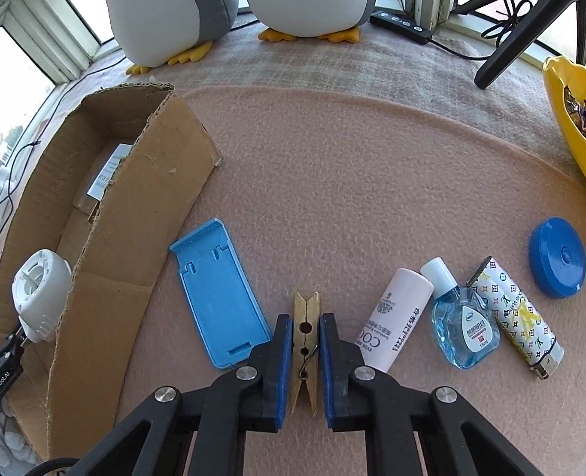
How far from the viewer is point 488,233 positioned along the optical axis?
12.1cm

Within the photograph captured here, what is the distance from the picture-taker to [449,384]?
0.330 feet

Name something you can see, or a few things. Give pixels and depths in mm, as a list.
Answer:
- blue phone stand [217, 294]: 136 mm
- eye-drop bottle [463, 324]: 96 mm
- white tube [394, 320]: 101 mm
- patterned lighter [514, 311]: 95 mm
- wooden clothespin [305, 344]: 112 mm
- bench [347, 161]: 152 mm

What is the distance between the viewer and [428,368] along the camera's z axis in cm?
10.6

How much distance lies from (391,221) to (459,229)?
0.131 ft

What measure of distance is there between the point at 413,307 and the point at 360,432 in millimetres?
69

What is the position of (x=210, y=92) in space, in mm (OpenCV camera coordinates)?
(-74, -129, 203)

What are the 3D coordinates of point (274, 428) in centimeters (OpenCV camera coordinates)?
(-0.6, 5.4, 6.1)

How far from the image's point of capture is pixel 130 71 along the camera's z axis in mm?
273

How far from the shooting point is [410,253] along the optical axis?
5.00 inches

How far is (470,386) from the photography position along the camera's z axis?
3.83 inches

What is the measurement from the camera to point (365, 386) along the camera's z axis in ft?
0.23

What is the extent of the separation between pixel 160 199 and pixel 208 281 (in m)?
0.05

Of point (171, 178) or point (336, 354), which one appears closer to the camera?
point (336, 354)

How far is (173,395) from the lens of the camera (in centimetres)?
6.3

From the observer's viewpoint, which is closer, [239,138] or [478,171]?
[478,171]

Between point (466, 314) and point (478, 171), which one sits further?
point (478, 171)

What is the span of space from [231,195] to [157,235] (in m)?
0.05
